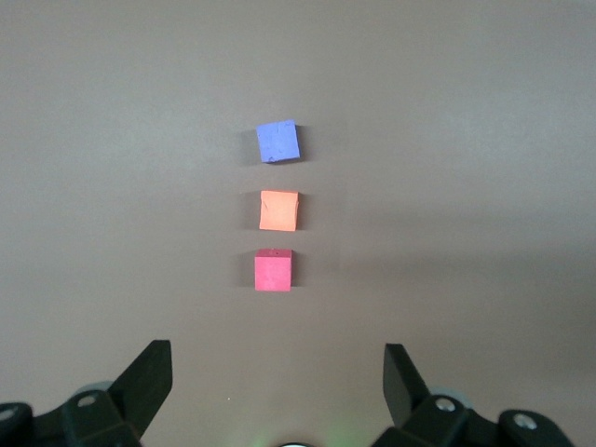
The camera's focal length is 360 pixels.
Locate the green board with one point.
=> Green board not found
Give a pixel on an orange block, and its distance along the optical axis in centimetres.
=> (278, 210), 60 cm
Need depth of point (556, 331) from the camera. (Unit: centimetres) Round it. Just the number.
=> 68
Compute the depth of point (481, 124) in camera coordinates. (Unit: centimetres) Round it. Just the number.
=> 62
